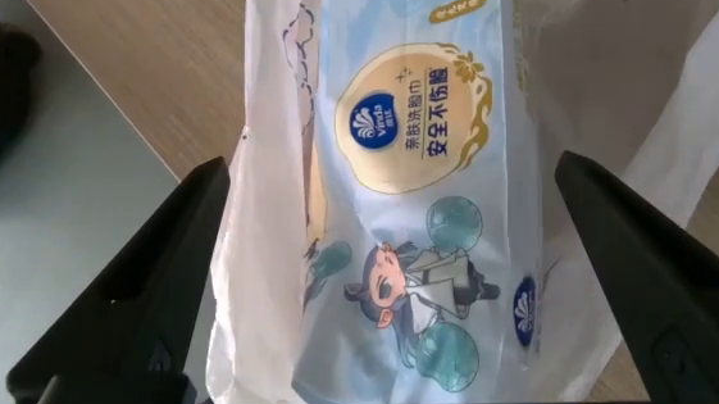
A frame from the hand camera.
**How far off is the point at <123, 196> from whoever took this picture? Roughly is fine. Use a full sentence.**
The point at <123, 196> lies at roughly 100 centimetres from the camera.

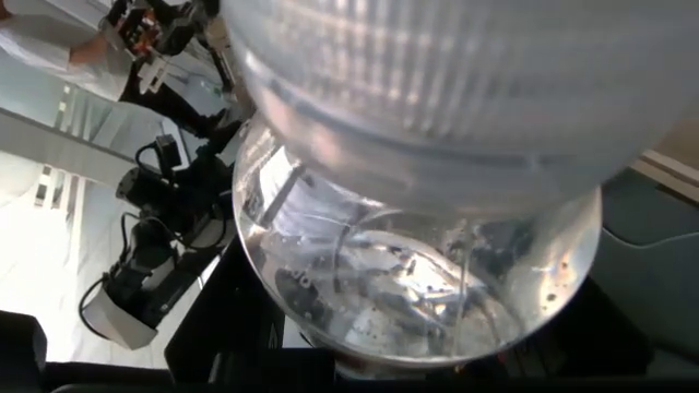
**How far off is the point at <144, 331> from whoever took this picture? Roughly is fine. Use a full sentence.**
The point at <144, 331> lies at roughly 55 centimetres from the camera.

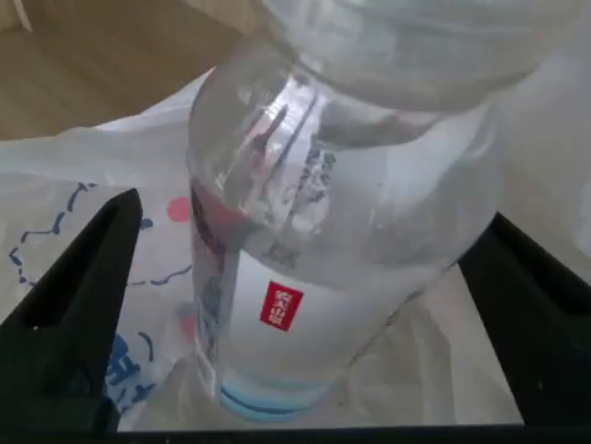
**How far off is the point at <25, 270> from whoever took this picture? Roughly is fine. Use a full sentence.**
The point at <25, 270> lies at roughly 17 centimetres from the camera.

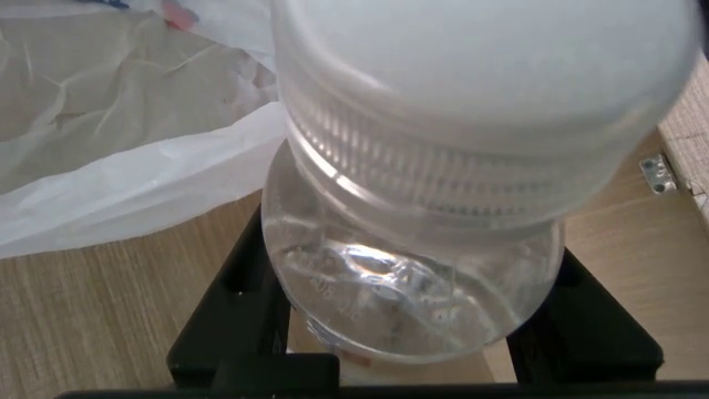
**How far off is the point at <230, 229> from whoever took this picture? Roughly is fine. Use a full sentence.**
The point at <230, 229> lies at roughly 23 centimetres from the camera.

